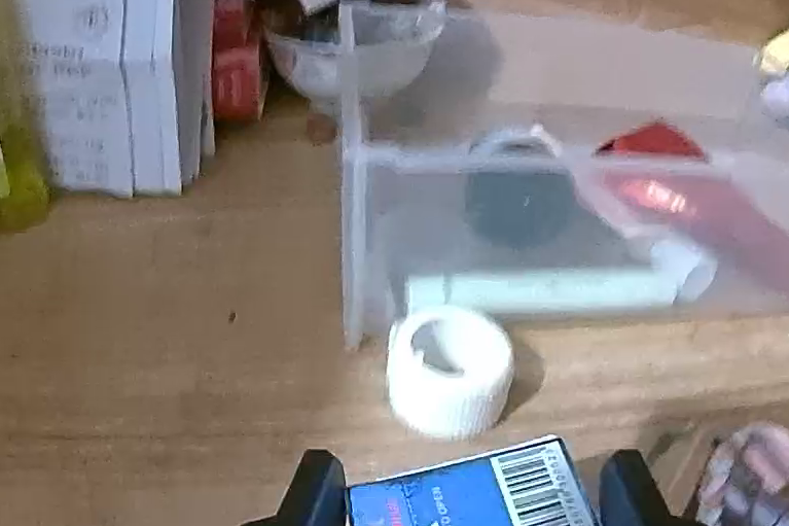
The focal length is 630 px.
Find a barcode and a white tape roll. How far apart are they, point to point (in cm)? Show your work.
Barcode: at (540, 489), depth ≈ 11.9 cm
White tape roll: at (426, 378), depth ≈ 18.4 cm
Gap across the image ≈ 3.1 cm
Depth gap = 18.4 - 11.9 = 6.5 cm
Total distance = sqrt(gap across the image^2 + depth gap^2) = sqrt(3.1^2 + 6.5^2) = 7.2 cm
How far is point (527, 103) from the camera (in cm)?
34.0
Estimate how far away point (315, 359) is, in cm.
21.6
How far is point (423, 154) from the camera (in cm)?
17.8
